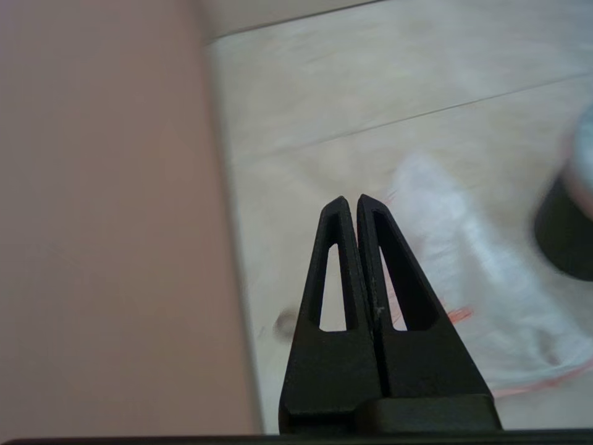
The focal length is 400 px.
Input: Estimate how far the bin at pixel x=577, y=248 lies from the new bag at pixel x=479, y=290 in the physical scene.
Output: It's about 21.7 centimeters.
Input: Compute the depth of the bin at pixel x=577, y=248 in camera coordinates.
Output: About 68.1 centimeters.
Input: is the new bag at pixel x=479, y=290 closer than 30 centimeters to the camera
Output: No.
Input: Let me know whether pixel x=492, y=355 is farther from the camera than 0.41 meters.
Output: Yes.
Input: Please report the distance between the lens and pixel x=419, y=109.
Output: Roughly 102.7 centimeters.
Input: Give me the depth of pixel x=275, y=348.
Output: It's roughly 79.3 centimeters from the lens.
